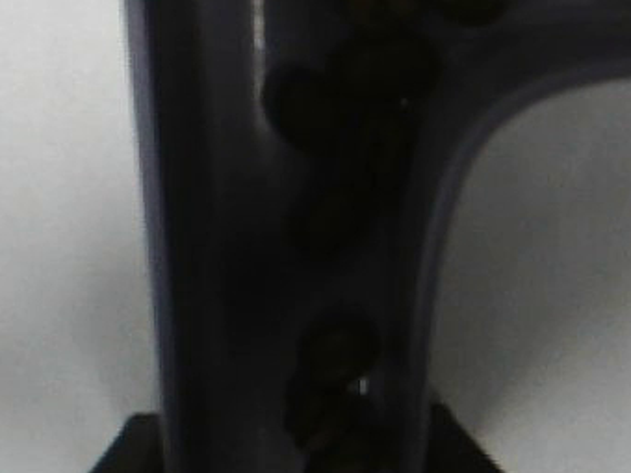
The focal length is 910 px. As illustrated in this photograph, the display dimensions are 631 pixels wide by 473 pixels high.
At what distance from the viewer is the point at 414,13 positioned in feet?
0.337

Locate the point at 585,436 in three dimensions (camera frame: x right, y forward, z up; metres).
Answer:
(0.035, 0.120, -0.026)

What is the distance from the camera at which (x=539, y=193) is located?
0.109 meters

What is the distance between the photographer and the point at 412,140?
0.107 metres

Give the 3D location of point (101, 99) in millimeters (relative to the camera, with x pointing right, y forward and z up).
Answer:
(-25, 106, 16)

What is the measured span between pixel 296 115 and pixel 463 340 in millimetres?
36

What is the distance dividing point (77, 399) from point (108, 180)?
1.23 inches

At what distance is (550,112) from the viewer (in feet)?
0.347

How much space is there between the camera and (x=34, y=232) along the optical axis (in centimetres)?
11.2

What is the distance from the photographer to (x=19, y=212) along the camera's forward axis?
0.363 feet

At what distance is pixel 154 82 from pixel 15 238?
0.027 meters

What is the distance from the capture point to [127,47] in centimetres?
10.4

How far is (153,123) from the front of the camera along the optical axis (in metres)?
0.107

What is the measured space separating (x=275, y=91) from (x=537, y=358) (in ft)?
0.156

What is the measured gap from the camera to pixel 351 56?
4.05 inches

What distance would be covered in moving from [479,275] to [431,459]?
0.079ft

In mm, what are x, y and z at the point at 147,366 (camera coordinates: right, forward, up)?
(-22, 118, -17)

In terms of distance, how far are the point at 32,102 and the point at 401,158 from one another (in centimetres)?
4.4
